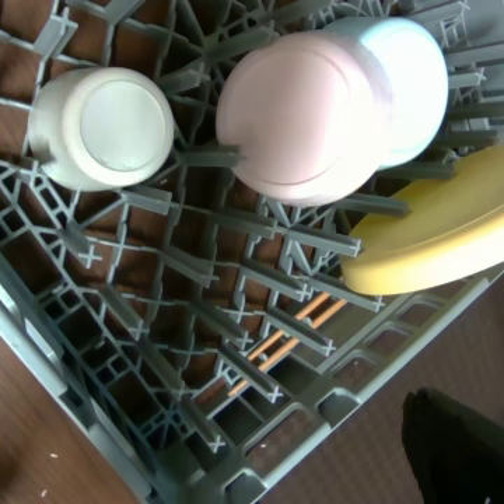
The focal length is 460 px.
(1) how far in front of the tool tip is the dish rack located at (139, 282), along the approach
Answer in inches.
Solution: About 9.6 inches, forward only.
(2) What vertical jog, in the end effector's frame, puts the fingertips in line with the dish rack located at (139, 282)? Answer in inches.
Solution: It's 4.2 inches down.
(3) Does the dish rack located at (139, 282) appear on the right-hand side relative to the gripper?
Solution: No.
